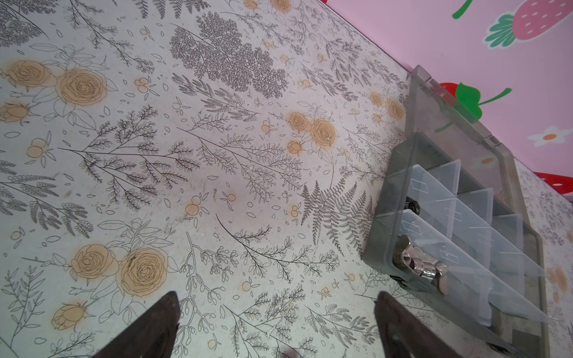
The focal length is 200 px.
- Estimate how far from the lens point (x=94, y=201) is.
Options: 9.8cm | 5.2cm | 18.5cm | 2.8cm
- 18.5cm
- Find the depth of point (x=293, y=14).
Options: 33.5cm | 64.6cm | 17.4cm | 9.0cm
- 33.5cm
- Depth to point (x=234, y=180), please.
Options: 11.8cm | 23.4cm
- 23.4cm
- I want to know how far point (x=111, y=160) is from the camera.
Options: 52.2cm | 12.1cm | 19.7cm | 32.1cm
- 19.7cm
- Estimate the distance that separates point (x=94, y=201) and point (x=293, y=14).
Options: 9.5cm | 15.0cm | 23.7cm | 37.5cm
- 37.5cm
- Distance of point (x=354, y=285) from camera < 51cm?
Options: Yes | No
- Yes
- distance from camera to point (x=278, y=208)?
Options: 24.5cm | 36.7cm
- 24.5cm
